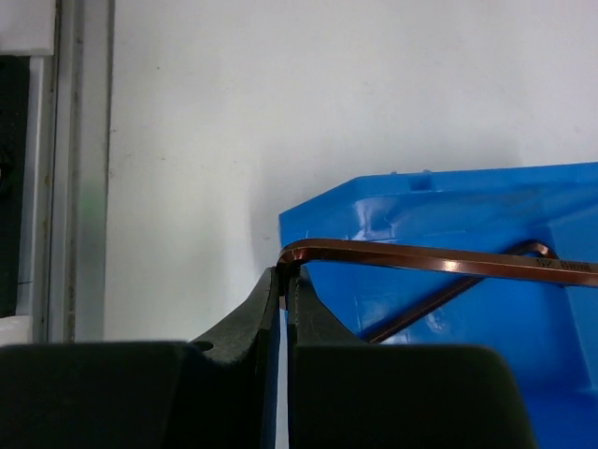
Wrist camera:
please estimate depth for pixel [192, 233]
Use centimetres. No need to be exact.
28 centimetres or so.

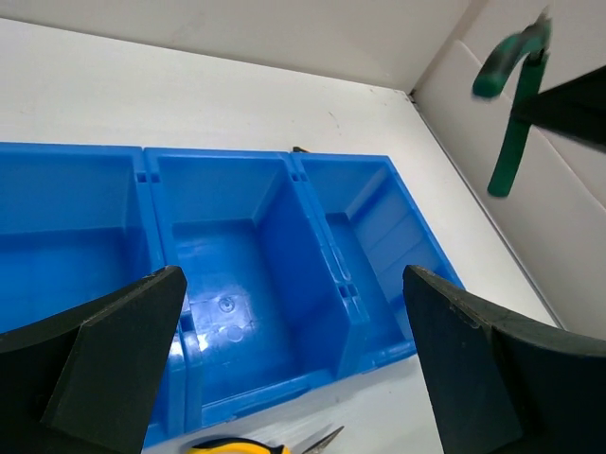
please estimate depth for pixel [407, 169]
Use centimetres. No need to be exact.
69 centimetres or so.

